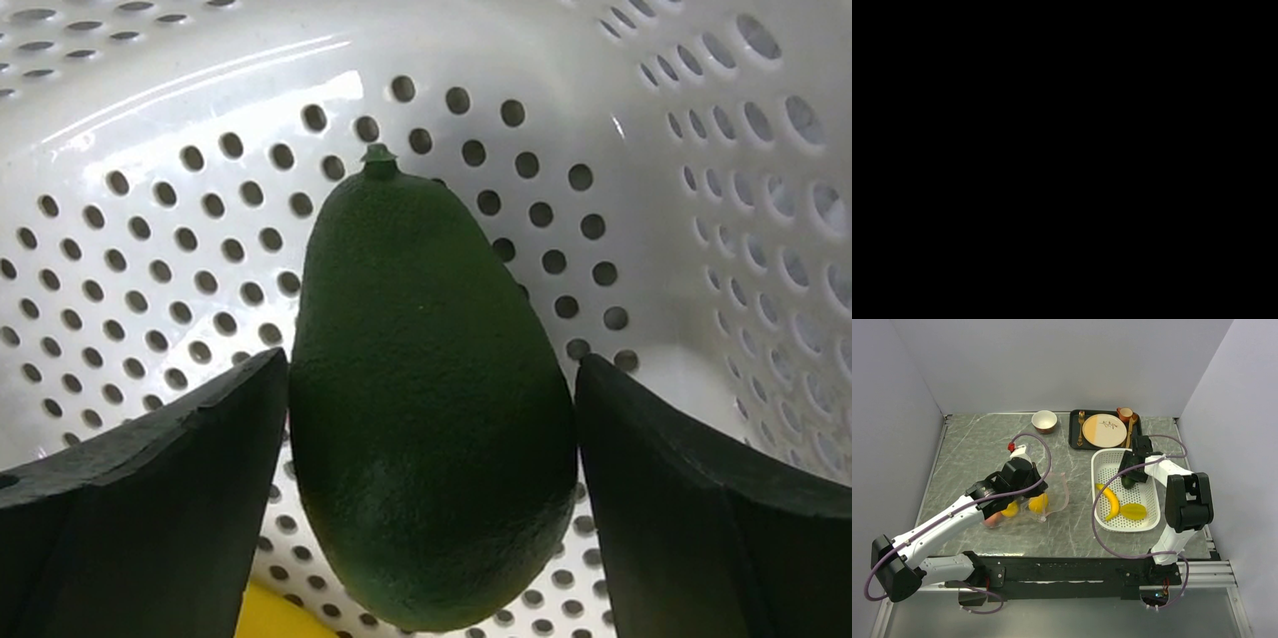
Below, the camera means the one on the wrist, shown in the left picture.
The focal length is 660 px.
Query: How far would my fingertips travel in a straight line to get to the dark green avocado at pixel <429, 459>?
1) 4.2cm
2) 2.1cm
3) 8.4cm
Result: 1)
